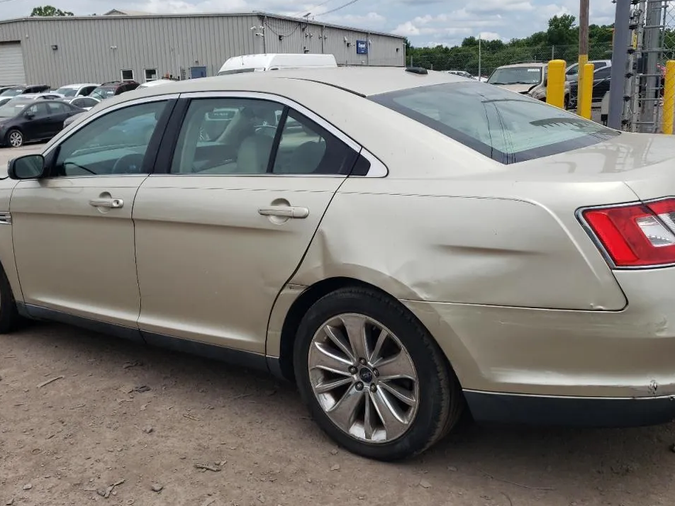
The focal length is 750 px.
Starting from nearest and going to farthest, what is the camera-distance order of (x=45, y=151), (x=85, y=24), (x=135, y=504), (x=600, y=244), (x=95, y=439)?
(x=600, y=244), (x=135, y=504), (x=95, y=439), (x=45, y=151), (x=85, y=24)

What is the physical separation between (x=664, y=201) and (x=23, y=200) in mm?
3490

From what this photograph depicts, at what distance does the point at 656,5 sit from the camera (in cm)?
645

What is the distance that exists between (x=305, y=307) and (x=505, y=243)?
1015 mm

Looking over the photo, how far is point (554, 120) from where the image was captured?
12.1 ft

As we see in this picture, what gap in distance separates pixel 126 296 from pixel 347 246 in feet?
4.98

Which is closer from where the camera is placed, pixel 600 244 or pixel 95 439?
pixel 600 244

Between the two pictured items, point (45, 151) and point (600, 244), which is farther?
point (45, 151)

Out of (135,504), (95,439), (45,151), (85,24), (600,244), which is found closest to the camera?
(600,244)

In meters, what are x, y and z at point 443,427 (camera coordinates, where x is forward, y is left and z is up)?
(2.94, -0.42, -0.69)

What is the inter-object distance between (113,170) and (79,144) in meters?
0.34

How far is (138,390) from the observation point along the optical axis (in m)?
4.06

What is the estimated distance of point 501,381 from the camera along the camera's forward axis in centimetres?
272

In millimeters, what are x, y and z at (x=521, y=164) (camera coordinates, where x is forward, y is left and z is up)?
(2923, -718, 347)

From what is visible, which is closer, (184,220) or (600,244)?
(600,244)

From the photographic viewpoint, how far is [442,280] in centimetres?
275

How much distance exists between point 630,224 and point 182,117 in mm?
2301

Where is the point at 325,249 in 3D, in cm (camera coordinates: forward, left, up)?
(306, 5, 2)

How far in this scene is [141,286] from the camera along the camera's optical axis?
12.6 feet

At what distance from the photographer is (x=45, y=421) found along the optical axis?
3.74m

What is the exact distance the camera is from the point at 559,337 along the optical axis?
8.44 ft

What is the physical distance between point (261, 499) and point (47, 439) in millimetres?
1210

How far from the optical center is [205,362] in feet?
14.4
